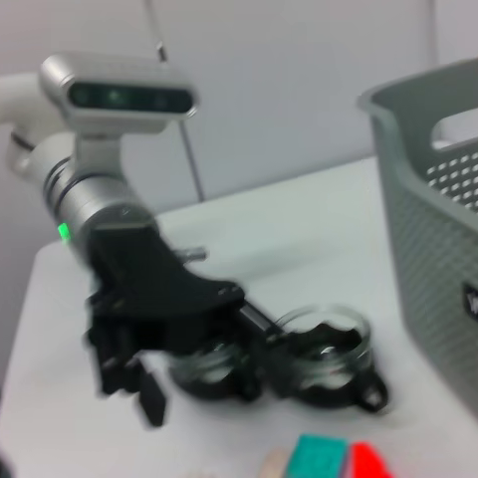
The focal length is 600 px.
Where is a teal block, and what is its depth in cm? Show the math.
Location: (319, 457)
Edge pixels: (291, 456), (347, 456)
Apparent size = 347 - 291 = 56 px
Real size ≈ 3.4 cm
Depth = focal length · real size / apparent size = 600 · 3.4 / 56 = 36.4 cm
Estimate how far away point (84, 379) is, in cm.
52.1
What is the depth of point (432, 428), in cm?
39.0
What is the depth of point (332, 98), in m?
0.812
